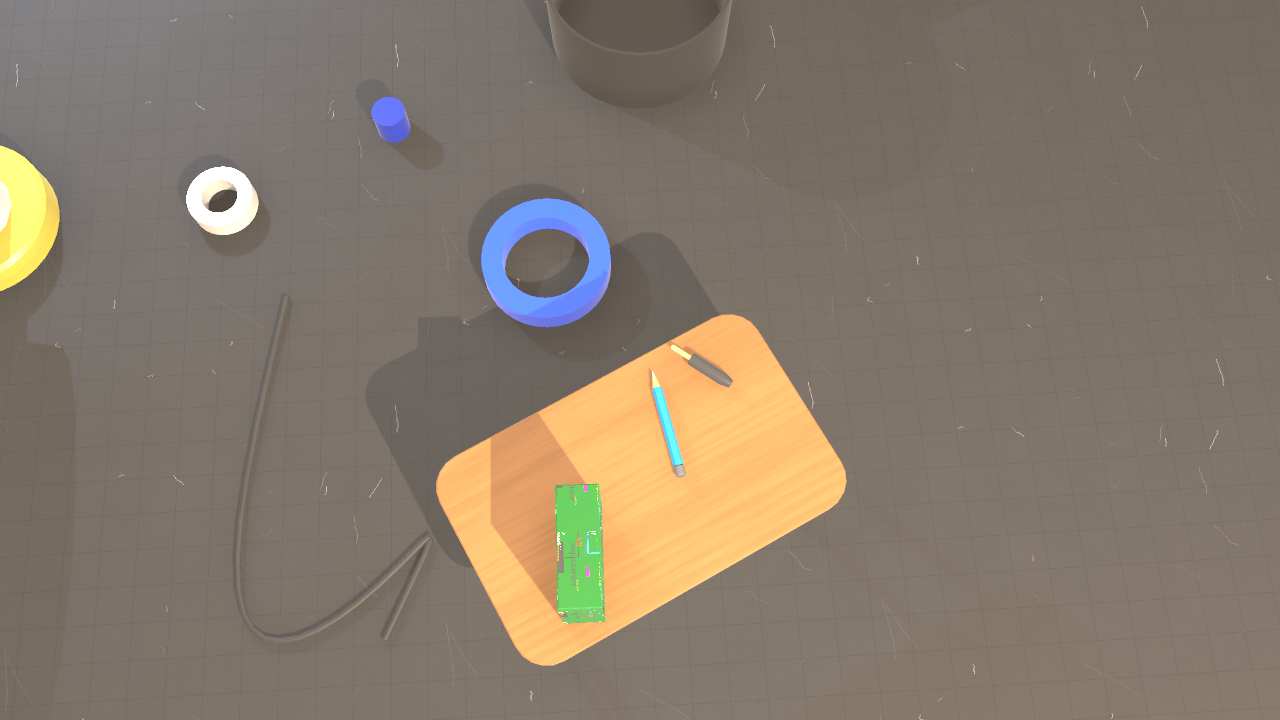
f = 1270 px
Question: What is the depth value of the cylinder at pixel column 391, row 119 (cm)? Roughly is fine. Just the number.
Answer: 114

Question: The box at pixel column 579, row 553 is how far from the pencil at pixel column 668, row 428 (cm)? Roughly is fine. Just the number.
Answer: 14

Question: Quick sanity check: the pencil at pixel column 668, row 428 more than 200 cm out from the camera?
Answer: no

